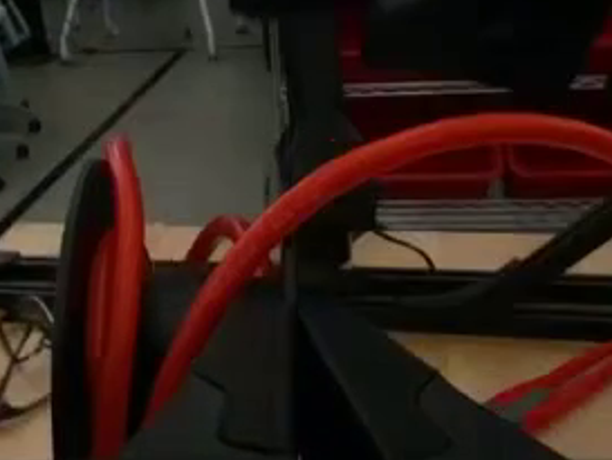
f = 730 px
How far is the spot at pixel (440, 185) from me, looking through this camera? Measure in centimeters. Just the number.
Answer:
197.7
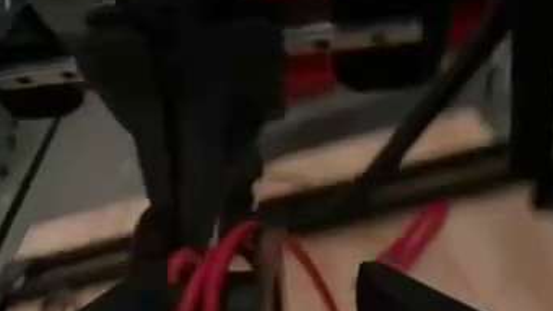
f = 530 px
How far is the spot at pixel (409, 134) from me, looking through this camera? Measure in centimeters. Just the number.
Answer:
62.3
